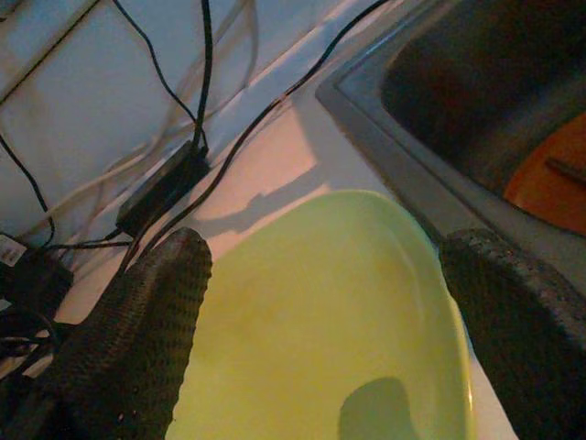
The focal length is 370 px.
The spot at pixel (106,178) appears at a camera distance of 461 mm.
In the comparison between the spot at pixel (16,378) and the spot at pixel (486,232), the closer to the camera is the spot at pixel (486,232).
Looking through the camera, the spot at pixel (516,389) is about 70 mm away.
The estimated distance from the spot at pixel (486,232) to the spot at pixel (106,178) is 472 mm.
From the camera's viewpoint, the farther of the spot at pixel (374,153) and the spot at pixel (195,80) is the spot at pixel (195,80).
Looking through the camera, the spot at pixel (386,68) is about 329 mm away.
